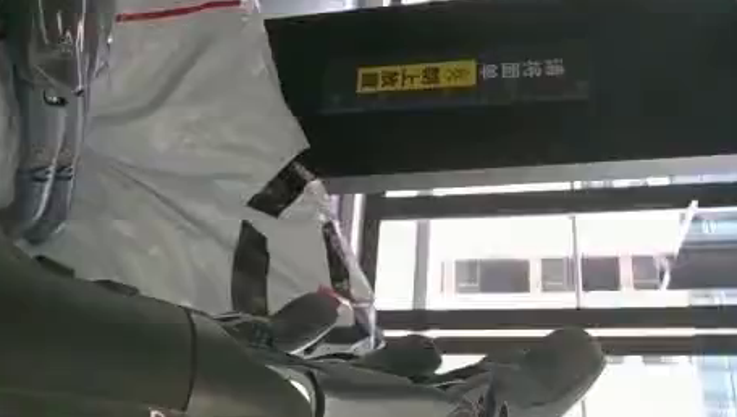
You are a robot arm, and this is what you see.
- Tell me how far into the scene point column 603, row 55 sits, measured from the camera. Measure in millimetres.
- 475 mm
- Say the depth of point column 713, row 125. Measure in millimetres.
- 442 mm
- Taking 1000 mm as the threshold, is point column 395, row 164 beyond it from the camera?
- no
- How far from the camera would you say point column 385, row 110 is, in millimetres?
- 522 mm
- i need the depth for point column 429, row 151
Measure in millimetres.
- 503 mm
- the depth at point column 624, row 13, in millimetres?
- 477 mm
- For the log: distance between point column 429, row 151 and point column 603, row 55, in millimetres?
- 140 mm
